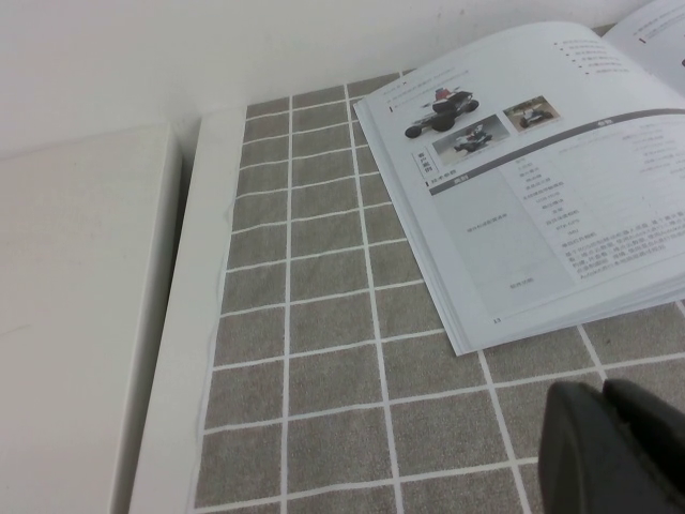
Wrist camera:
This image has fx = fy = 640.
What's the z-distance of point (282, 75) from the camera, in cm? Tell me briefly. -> Roughly 56.1 cm.
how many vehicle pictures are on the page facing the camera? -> Three pictures.
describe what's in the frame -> An open printed booklet with Chinese text and vehicle photos lies on a grey surface with white grid lines, with white panels along the left and back and a dark object at the lower right.
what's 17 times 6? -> 17 times 6 is 102.
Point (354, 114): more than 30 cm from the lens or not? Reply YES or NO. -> YES.
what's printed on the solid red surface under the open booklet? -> The surface under the booklet isn't red, it's grey with a grid of white lines.
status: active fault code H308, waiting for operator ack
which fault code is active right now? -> The active fault code is H308.
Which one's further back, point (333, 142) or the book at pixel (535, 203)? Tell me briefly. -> The more distant is point (333, 142).
